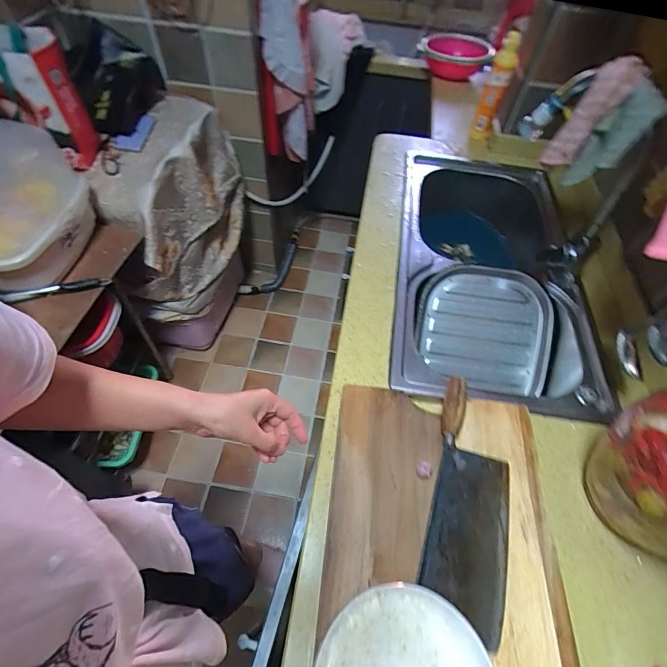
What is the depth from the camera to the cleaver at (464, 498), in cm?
50.0
